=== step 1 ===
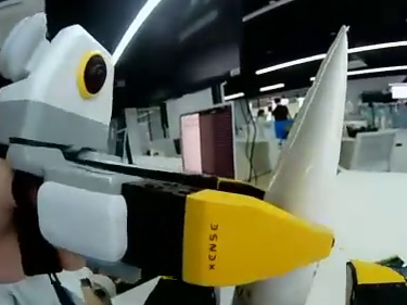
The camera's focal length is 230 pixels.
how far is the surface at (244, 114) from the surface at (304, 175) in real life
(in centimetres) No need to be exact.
570 centimetres.
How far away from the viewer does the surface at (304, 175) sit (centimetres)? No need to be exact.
7 centimetres.
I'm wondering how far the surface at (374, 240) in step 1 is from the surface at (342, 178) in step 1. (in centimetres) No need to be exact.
59 centimetres.
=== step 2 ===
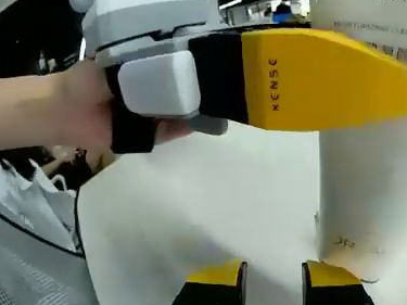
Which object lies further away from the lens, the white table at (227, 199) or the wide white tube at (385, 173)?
The white table.
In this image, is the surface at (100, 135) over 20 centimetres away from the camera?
No.
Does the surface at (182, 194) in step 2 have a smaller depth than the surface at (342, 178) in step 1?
Yes.
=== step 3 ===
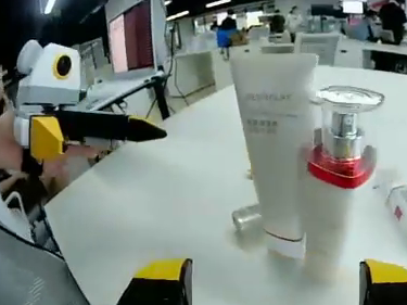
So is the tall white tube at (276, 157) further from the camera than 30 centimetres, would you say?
No.
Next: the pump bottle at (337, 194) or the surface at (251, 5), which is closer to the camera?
The pump bottle at (337, 194).
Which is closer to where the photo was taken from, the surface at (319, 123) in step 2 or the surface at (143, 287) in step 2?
The surface at (319, 123) in step 2.
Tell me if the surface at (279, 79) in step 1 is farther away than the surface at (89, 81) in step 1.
Yes.
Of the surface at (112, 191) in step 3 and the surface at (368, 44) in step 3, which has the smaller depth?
The surface at (112, 191) in step 3.
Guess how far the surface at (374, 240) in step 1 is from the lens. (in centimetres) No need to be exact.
41 centimetres.
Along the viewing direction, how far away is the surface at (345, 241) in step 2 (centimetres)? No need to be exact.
8 centimetres.
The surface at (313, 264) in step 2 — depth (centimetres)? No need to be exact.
9 centimetres.
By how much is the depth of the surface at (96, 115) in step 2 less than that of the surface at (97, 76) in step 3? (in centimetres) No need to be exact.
356 centimetres.
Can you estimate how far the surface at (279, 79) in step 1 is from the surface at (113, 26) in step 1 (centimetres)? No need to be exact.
411 centimetres.
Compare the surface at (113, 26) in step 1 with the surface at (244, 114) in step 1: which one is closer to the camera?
The surface at (113, 26) in step 1.
